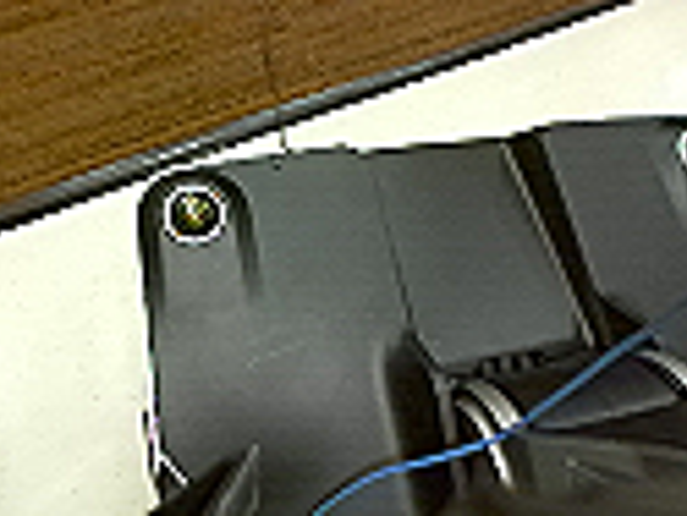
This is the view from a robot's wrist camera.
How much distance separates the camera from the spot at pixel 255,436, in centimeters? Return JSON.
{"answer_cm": 40.4}
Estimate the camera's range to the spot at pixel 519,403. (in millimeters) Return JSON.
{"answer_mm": 352}
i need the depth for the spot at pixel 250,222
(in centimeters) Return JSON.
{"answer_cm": 44.6}
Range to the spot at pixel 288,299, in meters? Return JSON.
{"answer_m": 0.436}
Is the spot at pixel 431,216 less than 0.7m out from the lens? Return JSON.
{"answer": true}
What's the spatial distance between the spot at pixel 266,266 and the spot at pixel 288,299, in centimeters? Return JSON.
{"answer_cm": 3.5}
